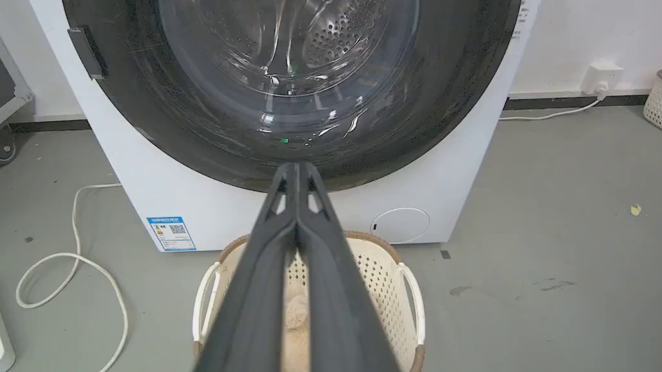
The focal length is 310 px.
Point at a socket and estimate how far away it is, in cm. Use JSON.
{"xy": [605, 71], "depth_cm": 94.1}
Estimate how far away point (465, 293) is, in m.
0.588
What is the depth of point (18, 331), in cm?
57.5
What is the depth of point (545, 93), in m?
1.018
